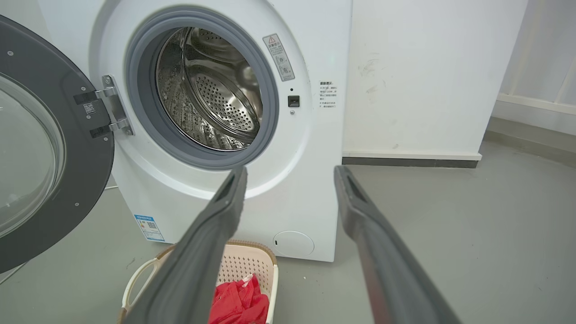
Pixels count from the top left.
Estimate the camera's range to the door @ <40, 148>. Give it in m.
That's 0.396 m.
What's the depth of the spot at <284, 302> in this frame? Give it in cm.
Around 57.2 cm.
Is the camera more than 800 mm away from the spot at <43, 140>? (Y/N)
N
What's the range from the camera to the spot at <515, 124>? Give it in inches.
I'd say 49.4 in.
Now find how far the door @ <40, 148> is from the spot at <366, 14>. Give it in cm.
Just about 100.9 cm.
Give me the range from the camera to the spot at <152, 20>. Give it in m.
Roughly 0.406 m from the viewpoint.
